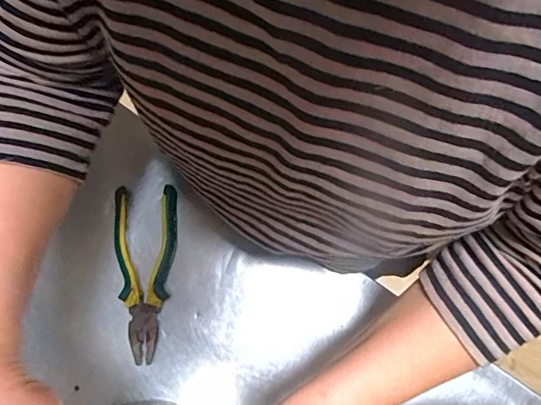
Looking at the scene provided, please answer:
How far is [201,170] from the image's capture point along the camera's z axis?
33.2 centimetres

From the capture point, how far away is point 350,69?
0.710 ft

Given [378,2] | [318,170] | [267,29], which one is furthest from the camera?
[318,170]

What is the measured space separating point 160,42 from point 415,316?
0.814ft

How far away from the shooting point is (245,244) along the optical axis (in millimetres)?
535

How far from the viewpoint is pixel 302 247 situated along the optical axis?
363mm

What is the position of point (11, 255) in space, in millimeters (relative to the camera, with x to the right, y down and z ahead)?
(-162, 33, 280)

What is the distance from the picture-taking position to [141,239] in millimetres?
531

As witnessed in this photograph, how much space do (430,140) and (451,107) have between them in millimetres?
21

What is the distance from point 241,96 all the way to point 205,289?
318 millimetres

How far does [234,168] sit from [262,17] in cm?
11.1

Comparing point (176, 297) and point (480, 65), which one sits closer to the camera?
point (480, 65)

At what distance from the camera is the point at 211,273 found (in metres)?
0.526

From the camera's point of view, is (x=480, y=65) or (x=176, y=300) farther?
(x=176, y=300)

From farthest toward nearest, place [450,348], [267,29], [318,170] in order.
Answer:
[450,348] > [318,170] > [267,29]

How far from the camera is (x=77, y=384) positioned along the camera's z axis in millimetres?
505

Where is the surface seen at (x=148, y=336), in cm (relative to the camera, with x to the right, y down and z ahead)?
(-13.5, 14.8, 49.7)

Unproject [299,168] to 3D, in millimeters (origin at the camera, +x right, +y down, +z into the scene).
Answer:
(17, -21, 269)

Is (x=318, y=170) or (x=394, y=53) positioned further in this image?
(x=318, y=170)

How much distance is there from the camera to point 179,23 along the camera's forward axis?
0.239 m

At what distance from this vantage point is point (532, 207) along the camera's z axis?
264mm

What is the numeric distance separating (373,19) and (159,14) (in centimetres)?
11.5
